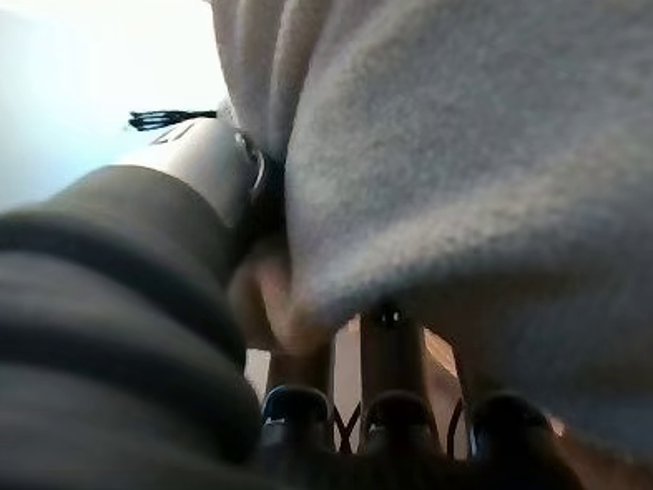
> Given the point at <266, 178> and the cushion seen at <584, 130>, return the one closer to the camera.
cushion seen at <584, 130>
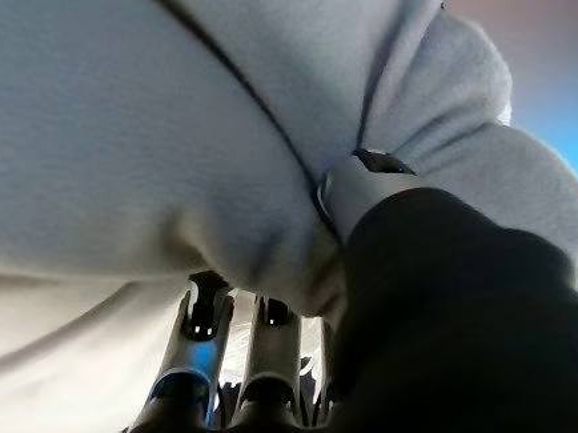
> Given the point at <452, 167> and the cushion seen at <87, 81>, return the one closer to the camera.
cushion seen at <87, 81>
